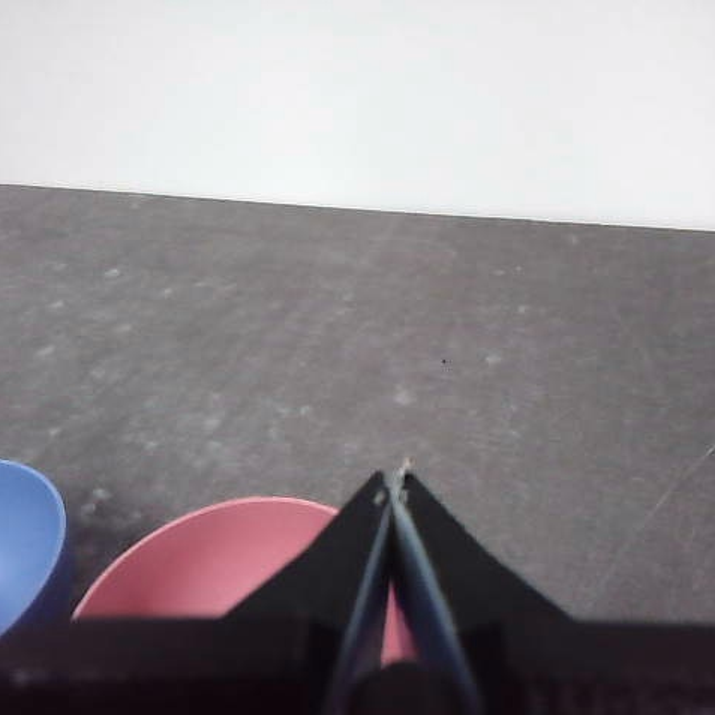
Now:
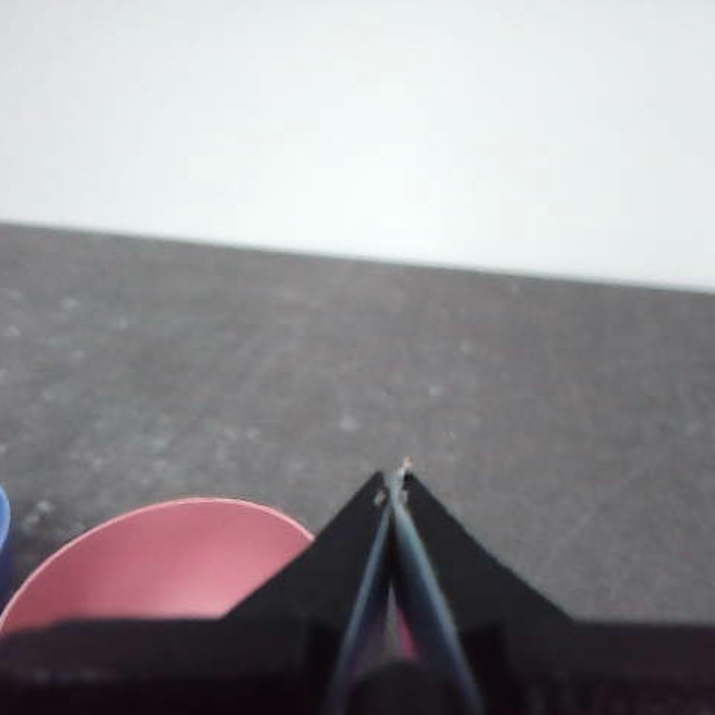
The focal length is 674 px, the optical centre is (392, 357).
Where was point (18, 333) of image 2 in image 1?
[64, 306]
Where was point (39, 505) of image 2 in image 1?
[95, 493]
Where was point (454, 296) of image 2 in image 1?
[508, 250]
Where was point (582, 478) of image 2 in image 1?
[656, 454]
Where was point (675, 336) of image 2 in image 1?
out of view
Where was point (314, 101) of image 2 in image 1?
[352, 43]
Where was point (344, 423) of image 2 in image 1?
[398, 397]
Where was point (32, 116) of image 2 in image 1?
[61, 74]
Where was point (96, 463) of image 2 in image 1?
[150, 446]
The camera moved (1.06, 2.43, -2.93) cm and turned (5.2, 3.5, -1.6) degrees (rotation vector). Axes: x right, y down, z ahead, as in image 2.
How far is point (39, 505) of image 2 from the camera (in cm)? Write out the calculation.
Match in image 1: (95, 493)
Lens distortion: small
Corrected for the turn = (95, 493) rotated by (-5.2, -3.5, 1.6) degrees = (32, 554)
Shift in y = 554 - 505 = 49 px
Pixels from centre = 554 - 357 = 197 px
Depth = (focal length * move down - pixels from centre * move ahead) / shift = (674 * 2.43 - 197 * (-2.93)) / 49 = (1637.82 - (-577.21)) / 49 = 2215.03 / 49 = 45.2 cm
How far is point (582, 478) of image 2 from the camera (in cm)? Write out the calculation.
Match in image 1: (656, 454)
Lens distortion: small
Corrected for the turn = (656, 454) rotated by (-5.2, -3.5, 1.6) degrees = (610, 521)
Shift in y = 521 - 478 = 43 px
Pixels from centre = 521 - 357 = 164 px
Depth = (focal length * move down - pixels from centre * move ahead) / shift = (674 * 2.43 - 164 * (-2.93)) / 43 = (1637.82 - (-480.52)) / 43 = 2118.34 / 43 = 49.3 cm
